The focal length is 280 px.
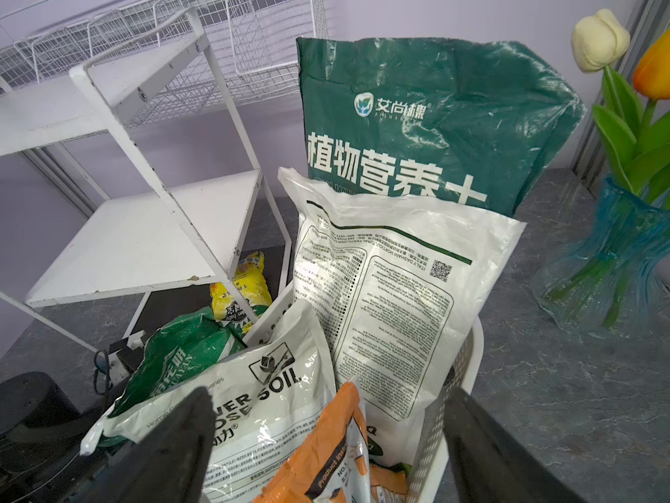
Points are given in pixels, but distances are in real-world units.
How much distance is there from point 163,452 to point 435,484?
24.5 cm

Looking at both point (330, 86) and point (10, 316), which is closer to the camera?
point (330, 86)

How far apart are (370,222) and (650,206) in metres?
0.220

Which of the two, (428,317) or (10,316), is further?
(10,316)

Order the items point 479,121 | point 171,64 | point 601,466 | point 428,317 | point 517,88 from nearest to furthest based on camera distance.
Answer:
point 517,88 < point 479,121 < point 428,317 < point 171,64 < point 601,466

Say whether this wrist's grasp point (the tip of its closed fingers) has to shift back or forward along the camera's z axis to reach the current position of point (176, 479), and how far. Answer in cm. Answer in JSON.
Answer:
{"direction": "back", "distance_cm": 1.8}

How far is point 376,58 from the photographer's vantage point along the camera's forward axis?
0.698 ft

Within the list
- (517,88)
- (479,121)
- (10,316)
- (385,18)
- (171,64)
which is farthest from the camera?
(10,316)

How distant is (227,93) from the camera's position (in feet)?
1.196

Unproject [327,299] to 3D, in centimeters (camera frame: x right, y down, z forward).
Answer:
(-0.7, 4.3, 27.3)

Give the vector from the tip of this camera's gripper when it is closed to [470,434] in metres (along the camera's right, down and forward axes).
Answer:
(0.040, -0.001, -0.016)

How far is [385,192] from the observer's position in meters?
0.232

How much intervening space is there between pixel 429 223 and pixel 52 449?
1.177ft

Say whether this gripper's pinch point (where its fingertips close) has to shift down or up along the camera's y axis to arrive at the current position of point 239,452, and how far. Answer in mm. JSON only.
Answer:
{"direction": "down", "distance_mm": 117}

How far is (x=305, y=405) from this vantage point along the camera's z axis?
255 mm

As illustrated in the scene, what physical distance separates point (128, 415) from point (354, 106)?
28.4 centimetres

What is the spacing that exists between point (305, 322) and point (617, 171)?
28.2cm

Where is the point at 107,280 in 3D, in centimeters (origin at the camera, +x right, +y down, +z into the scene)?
(-27.5, 3.2, 33.0)

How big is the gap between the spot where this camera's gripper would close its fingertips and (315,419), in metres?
0.185

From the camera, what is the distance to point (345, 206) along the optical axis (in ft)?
0.706

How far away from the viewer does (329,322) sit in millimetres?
271

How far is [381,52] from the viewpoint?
0.686 ft

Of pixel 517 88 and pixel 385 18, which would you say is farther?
pixel 385 18

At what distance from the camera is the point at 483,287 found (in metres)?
0.196

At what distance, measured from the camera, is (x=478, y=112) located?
0.179m

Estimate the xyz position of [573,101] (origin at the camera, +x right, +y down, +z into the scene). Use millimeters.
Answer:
(120, -71, 145)

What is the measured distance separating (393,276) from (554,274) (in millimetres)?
256
